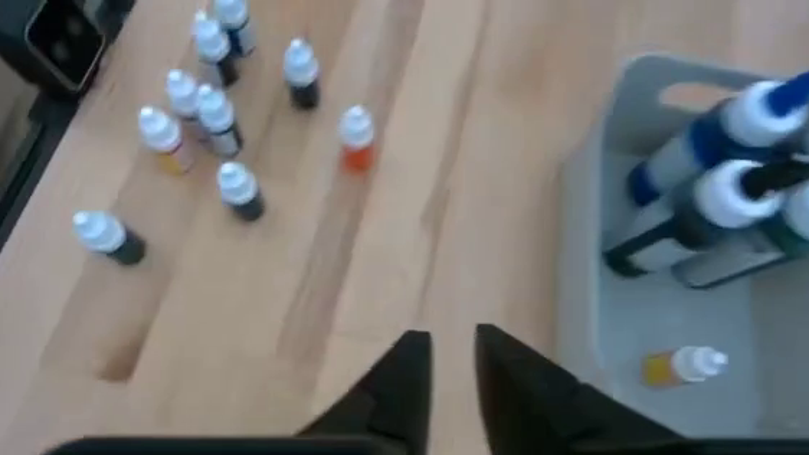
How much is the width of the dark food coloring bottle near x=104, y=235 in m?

The width across the dark food coloring bottle near x=104, y=235 works out to 0.018 m.

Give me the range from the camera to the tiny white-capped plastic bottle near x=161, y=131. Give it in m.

Seen from the camera, the tiny white-capped plastic bottle near x=161, y=131 lies at a depth of 0.243 m.

